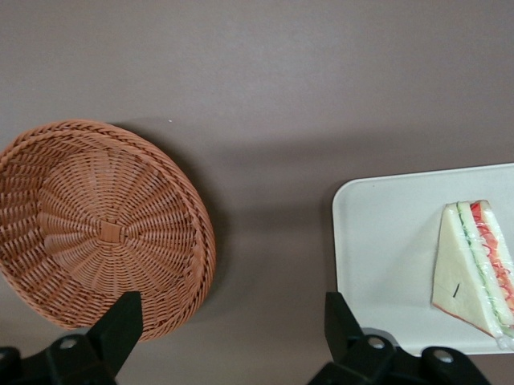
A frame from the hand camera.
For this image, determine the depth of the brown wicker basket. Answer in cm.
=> 40.4 centimetres
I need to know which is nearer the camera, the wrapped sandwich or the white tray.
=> the wrapped sandwich
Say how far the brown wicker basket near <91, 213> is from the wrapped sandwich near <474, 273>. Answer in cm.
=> 45.7 centimetres
